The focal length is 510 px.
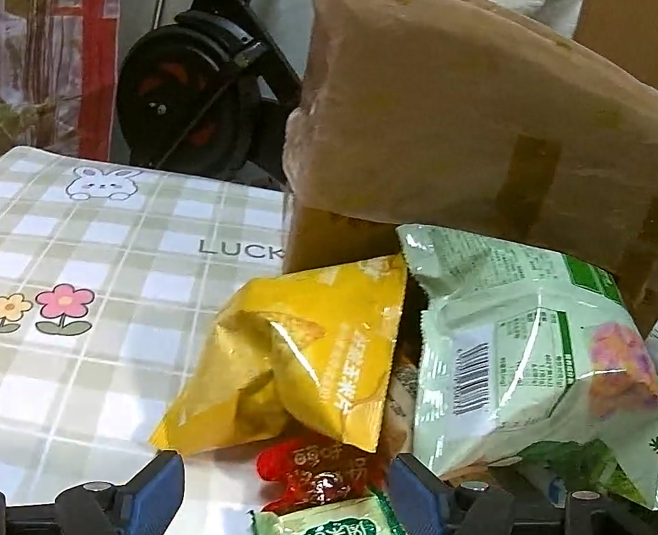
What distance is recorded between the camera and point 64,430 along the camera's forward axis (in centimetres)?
24.0

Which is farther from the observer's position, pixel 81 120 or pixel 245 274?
pixel 81 120

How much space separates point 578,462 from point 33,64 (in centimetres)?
104.6

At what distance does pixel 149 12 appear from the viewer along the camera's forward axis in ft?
4.693

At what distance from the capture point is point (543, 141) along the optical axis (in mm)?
272

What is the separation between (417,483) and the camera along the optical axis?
0.368 ft

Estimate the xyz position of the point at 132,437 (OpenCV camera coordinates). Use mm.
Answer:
(-104, 89, 249)

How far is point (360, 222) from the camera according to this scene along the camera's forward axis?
0.986 ft

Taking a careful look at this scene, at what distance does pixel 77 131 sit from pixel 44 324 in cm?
87.2

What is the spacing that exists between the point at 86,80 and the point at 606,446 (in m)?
1.117

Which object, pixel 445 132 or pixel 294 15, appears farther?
pixel 294 15

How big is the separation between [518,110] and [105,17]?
999 mm

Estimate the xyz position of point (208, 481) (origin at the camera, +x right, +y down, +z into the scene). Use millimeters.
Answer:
(-61, 107, 240)

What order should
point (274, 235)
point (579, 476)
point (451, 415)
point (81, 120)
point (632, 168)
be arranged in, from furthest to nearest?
point (81, 120), point (274, 235), point (632, 168), point (579, 476), point (451, 415)

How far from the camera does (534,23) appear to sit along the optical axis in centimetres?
24.0

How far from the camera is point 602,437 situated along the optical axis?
0.724 feet

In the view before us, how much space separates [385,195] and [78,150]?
0.981m

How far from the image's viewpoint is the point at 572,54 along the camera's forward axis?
0.792 feet

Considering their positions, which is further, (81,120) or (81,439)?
(81,120)

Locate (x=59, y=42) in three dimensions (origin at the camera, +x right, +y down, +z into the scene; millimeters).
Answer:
(-522, -472, 866)

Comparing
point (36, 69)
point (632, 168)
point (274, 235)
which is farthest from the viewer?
point (36, 69)

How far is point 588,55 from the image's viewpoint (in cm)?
24.2
